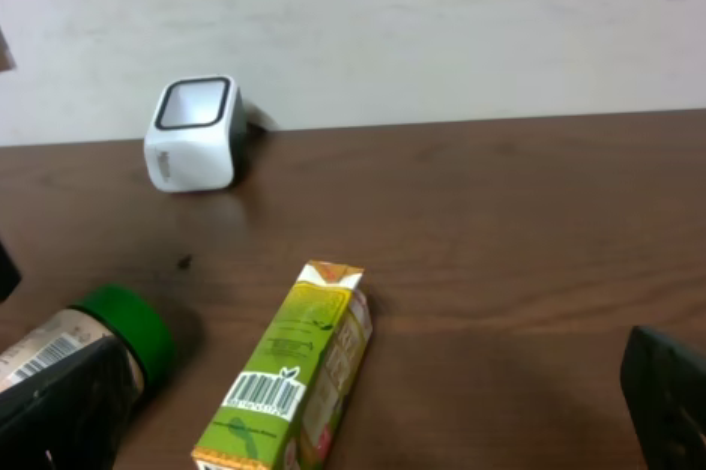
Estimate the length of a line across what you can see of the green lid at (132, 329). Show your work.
Actual span ≈ 6.1 cm
Edges: (96, 291), (169, 368)
Apparent span = sqrt((169 - 96)^2 + (368 - 291)^2) = 106 px
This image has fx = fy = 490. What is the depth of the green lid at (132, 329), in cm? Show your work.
Depth = focal length * actual span / apparent span = 490 * 6.1 / 106 = 28.2 cm
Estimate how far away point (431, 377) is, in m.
0.286
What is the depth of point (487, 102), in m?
0.592
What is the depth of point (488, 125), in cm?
58.9
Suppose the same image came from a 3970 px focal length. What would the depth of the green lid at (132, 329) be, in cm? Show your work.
Depth = focal length * actual span / apparent span = 3970 * 6.1 / 106 = 228.5 cm
